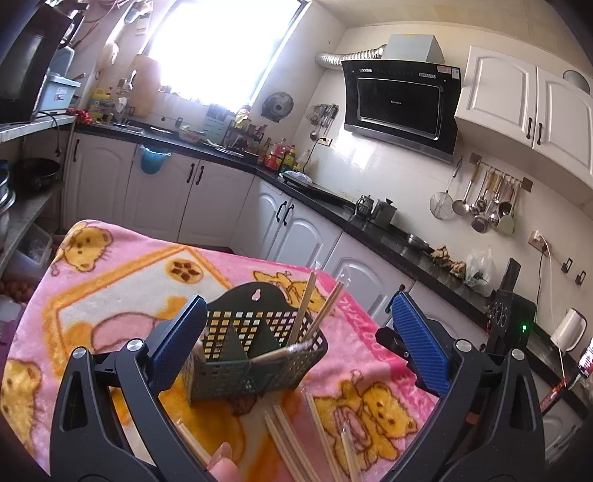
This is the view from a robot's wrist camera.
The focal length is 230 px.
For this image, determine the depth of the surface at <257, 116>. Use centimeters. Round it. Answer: Approximately 182 centimeters.
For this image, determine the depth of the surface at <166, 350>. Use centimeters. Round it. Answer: Approximately 7 centimeters.
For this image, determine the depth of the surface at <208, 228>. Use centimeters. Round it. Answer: Approximately 151 centimeters.
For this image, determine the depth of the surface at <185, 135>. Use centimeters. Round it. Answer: Approximately 139 centimeters.
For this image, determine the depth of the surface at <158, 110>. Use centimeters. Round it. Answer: Approximately 133 centimeters.
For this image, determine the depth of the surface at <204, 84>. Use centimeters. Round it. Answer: Approximately 147 centimeters.
